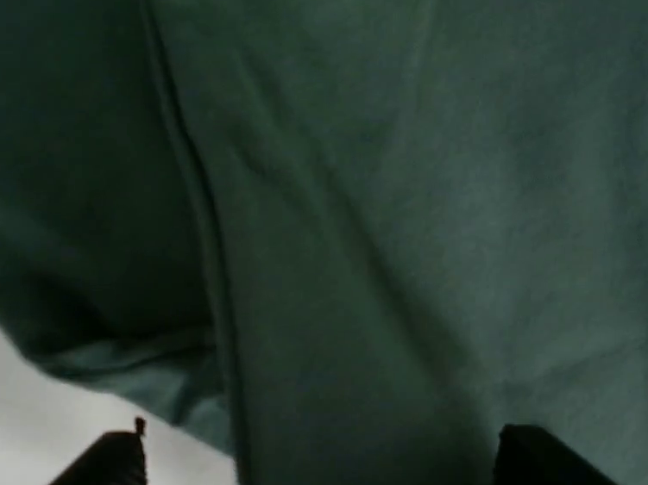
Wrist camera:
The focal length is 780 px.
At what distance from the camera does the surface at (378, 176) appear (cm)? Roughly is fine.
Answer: Depth: 14 cm.
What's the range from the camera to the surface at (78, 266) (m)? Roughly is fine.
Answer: 0.14 m or so.
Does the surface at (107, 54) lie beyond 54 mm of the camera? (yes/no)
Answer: Yes
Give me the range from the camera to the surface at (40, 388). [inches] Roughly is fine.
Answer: It's about 6 in away.
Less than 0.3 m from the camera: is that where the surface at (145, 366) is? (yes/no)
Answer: Yes
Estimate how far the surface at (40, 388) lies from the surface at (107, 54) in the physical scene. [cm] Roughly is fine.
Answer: 6 cm or so.
